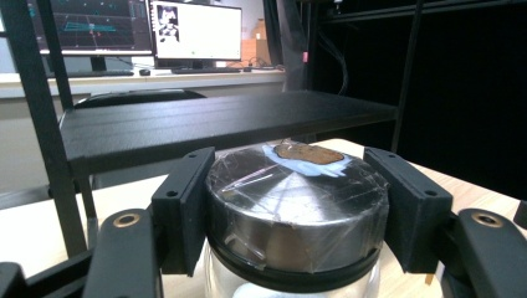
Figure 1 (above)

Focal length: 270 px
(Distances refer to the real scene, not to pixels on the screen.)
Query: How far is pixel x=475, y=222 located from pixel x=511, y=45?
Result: approx. 117.1 cm
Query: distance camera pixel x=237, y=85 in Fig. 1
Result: approx. 170.3 cm
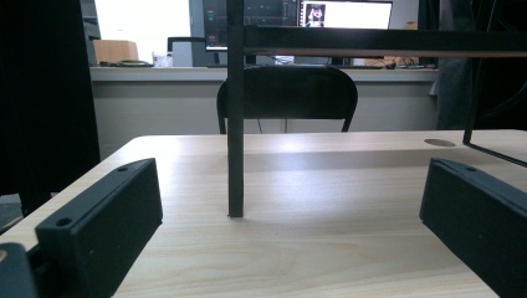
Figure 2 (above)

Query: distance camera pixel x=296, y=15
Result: approx. 173.0 cm
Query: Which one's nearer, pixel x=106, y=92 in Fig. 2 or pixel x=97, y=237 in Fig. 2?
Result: pixel x=97, y=237 in Fig. 2
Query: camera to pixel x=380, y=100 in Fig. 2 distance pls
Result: approx. 157.9 cm
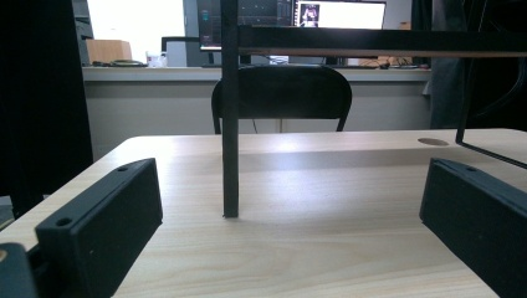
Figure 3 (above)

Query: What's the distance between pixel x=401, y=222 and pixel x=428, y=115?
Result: approx. 168.5 cm
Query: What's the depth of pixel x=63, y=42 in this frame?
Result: approx. 104.9 cm
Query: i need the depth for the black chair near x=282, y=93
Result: approx. 78.2 cm
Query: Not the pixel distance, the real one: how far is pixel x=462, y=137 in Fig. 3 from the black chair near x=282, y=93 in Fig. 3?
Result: approx. 44.5 cm
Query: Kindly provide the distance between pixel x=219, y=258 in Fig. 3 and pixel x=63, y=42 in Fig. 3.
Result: approx. 123.8 cm
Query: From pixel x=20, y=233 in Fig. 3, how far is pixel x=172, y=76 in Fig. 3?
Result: approx. 130.9 cm
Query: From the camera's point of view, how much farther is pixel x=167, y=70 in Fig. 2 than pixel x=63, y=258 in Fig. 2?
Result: approx. 135.0 cm
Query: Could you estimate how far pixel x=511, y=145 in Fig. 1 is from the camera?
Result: approx. 94.4 cm
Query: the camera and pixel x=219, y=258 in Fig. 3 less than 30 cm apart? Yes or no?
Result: yes
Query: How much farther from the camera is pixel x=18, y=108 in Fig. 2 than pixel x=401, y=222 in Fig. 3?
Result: 80.8 cm
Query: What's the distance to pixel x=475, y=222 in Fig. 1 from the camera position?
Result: approx. 6.5 cm
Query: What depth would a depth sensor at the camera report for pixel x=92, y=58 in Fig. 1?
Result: approx. 156.9 cm
